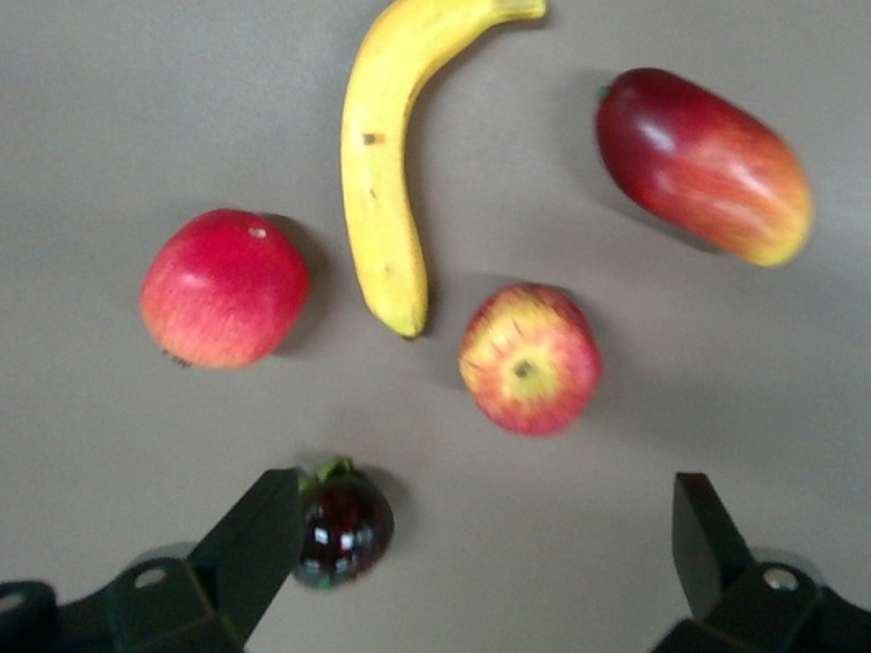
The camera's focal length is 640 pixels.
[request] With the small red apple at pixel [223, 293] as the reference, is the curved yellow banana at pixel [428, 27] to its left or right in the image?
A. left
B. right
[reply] B. right
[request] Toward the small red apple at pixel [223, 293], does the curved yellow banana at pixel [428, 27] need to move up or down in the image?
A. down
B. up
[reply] A. down
